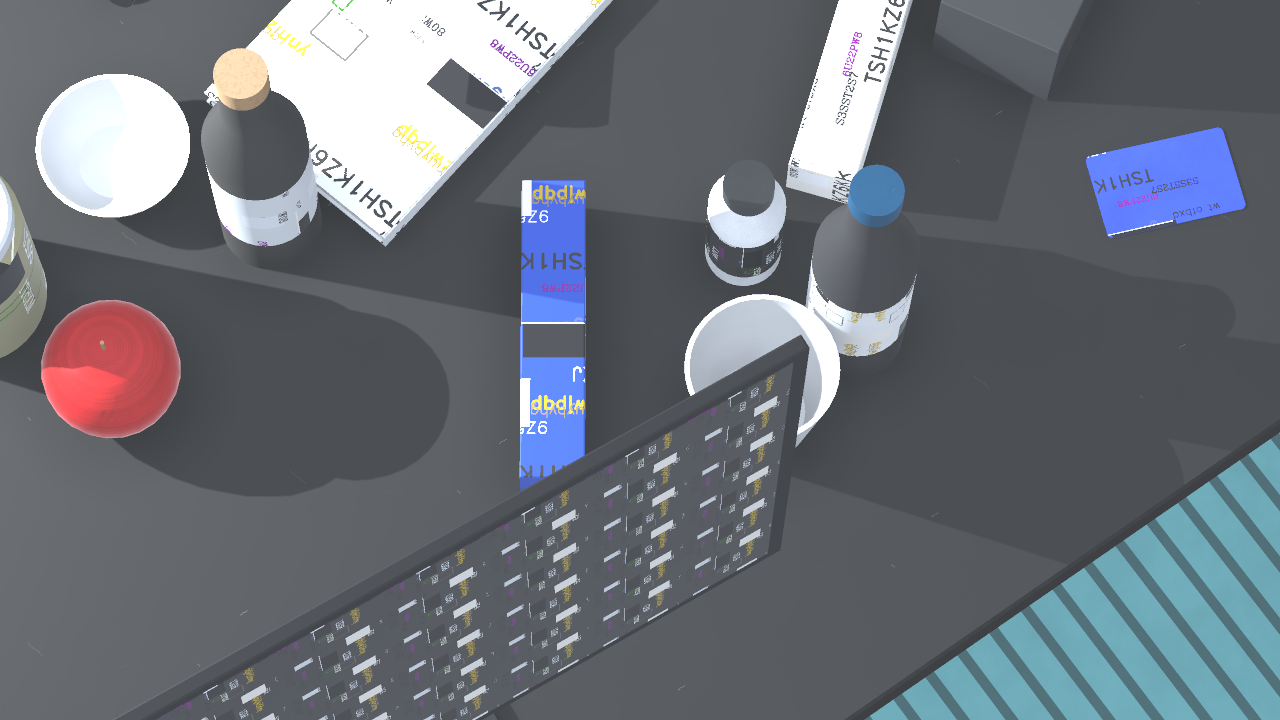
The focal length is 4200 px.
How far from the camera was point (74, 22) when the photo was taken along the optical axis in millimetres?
2555

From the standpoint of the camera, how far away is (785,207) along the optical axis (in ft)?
7.997

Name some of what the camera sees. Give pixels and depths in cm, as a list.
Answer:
- bottle (865, 272): 233.6 cm

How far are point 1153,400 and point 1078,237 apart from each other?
11.1 centimetres

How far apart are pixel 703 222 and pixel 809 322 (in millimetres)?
132

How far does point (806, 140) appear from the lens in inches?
98.14

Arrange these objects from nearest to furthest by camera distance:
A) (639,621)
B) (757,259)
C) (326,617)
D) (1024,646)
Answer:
1. (326,617)
2. (639,621)
3. (757,259)
4. (1024,646)

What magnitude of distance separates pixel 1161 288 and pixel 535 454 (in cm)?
39.3

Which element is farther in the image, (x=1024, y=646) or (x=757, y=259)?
(x=1024, y=646)

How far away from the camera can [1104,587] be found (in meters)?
3.358

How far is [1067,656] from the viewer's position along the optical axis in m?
3.339

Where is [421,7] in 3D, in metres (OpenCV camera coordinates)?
(-0.132, -0.214, 2.544)

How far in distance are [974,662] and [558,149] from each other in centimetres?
94.0

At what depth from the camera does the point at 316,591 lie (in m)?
2.441

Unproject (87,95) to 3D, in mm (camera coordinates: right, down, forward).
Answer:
(-331, -159, 2516)

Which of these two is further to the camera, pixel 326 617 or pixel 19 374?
pixel 19 374

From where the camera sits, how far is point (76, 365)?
2.409 metres

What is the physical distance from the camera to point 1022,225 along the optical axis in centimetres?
251.7
